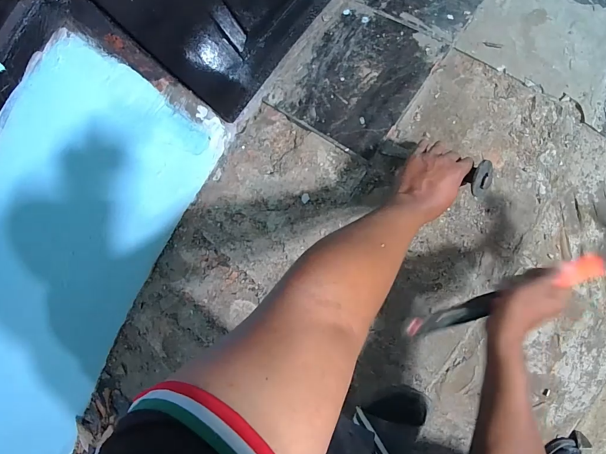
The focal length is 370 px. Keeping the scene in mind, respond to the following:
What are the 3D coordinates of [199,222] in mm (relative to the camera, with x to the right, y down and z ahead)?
(-223, -6, 760)

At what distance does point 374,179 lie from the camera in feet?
2.133

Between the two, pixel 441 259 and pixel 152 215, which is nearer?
pixel 441 259

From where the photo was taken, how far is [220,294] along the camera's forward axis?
2.360 ft

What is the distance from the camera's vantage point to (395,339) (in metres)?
0.590

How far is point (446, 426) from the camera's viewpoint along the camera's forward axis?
0.541 metres

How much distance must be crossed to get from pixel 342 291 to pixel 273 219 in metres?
0.429

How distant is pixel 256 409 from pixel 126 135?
1.567ft

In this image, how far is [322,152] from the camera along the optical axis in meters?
0.682

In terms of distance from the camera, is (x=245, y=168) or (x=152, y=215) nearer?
(x=152, y=215)

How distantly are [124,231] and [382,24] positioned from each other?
2.177 feet

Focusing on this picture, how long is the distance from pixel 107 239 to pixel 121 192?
0.094 m

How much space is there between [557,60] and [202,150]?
75.0cm

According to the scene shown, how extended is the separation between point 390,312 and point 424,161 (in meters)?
0.270

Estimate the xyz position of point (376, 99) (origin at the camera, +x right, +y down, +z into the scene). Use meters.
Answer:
(0.136, -0.242, 0.652)

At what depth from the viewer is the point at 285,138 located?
74.3 cm

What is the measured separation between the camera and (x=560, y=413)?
47.4 cm

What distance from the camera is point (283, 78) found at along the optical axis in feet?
2.398

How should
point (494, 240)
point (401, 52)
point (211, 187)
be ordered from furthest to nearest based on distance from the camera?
point (211, 187) > point (401, 52) > point (494, 240)

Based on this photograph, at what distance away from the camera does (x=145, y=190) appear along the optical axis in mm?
619

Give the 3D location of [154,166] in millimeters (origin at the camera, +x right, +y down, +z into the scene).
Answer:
(-271, -100, 613)

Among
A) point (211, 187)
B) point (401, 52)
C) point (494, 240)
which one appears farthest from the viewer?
point (211, 187)
